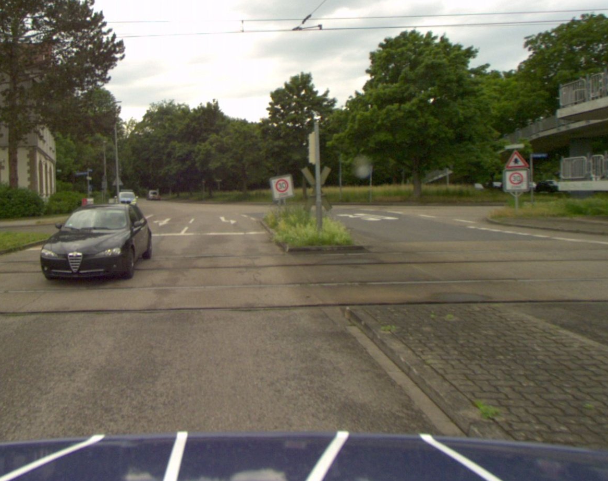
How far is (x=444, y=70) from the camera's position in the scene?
35130 millimetres

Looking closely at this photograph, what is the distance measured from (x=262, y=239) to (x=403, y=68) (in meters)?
27.8

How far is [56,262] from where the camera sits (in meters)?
7.99

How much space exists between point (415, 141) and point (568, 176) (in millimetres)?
19059

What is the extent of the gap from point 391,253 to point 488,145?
3164 centimetres

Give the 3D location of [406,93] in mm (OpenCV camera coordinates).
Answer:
(7218, -11163, 37929)

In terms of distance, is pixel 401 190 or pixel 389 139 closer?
pixel 389 139

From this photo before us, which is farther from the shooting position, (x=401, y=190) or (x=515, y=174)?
(x=401, y=190)

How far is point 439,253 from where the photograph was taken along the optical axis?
1091cm

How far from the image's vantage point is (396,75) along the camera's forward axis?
40.2m

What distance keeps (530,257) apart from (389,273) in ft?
11.4

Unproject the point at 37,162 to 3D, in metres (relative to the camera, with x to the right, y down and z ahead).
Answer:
(-17.81, -5.11, 28.31)

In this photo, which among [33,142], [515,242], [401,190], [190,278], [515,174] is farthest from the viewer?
[401,190]

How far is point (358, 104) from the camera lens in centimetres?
4278

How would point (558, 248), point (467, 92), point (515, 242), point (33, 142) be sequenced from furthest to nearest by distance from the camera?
point (467, 92) > point (33, 142) > point (515, 242) > point (558, 248)

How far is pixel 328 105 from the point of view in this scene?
43.7 meters

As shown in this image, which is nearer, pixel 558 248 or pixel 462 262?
pixel 462 262

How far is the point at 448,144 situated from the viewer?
39.3 meters

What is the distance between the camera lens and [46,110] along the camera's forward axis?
22158 mm

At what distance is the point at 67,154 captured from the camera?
51.3 m

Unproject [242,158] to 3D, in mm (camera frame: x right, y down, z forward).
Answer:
(-7234, -9211, 53043)

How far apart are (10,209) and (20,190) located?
1569mm

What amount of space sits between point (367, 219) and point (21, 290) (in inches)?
536
